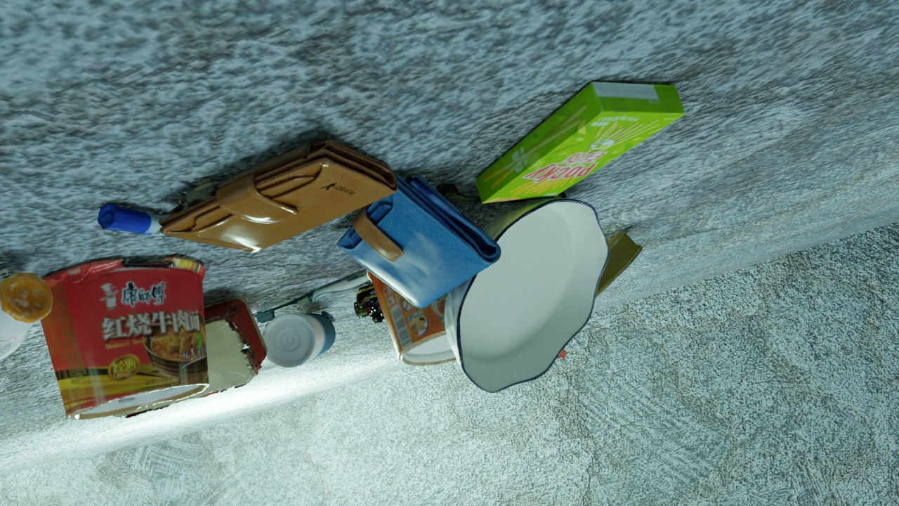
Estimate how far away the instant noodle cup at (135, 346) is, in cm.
54.8
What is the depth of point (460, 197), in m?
0.597
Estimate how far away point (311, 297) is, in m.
0.798
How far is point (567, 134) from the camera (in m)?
0.493
